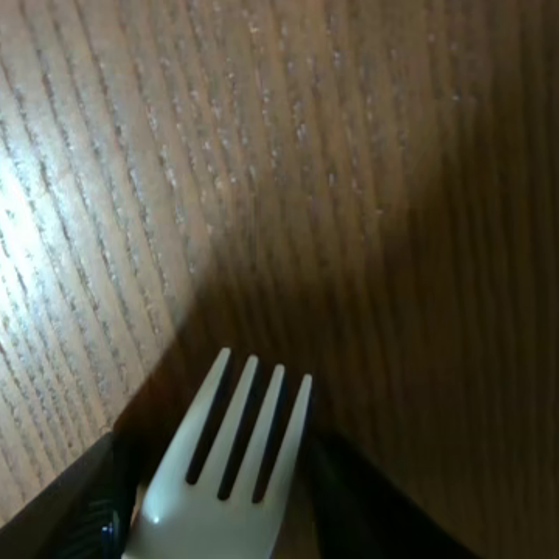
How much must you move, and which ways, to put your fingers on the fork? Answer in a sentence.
It's 0.2 centimeters left, 0.2 centimeters down and 1.3 centimeters back.

